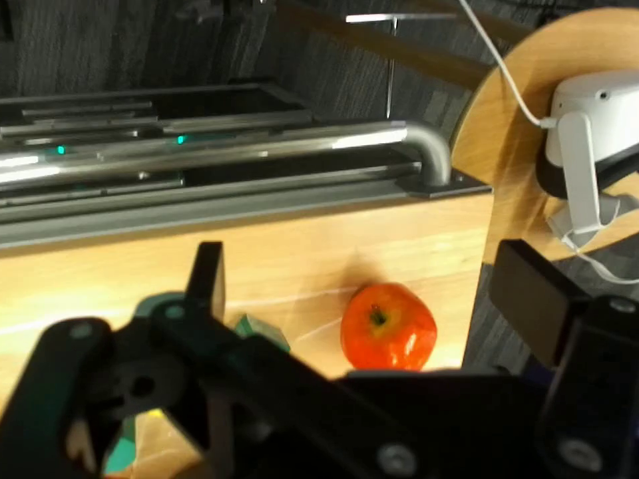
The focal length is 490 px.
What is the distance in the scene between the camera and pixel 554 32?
503mm

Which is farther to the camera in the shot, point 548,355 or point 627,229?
point 627,229

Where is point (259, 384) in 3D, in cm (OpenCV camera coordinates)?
(-1.0, 2.5, 8.3)

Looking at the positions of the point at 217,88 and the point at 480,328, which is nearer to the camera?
the point at 217,88

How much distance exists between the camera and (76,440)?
0.248 feet

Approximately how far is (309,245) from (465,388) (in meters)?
0.30

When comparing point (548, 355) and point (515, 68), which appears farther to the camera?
point (515, 68)

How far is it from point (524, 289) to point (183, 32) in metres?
1.11

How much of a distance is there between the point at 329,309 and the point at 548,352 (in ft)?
0.96

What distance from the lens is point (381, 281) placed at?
1.411 feet

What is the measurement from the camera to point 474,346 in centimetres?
201.8

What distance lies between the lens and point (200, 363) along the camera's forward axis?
0.09 m

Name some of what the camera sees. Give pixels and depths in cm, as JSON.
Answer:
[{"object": "round stool", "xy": [519, 133], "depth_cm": 53.8}, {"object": "apple", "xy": [388, 326], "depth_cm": 37.8}]

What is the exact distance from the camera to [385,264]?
1.391 feet

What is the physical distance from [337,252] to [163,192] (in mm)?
148

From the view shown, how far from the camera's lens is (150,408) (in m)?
0.11

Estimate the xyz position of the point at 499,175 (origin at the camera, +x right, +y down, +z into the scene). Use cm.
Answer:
(19.7, -7.0, 55.8)

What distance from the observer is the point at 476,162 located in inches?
21.08
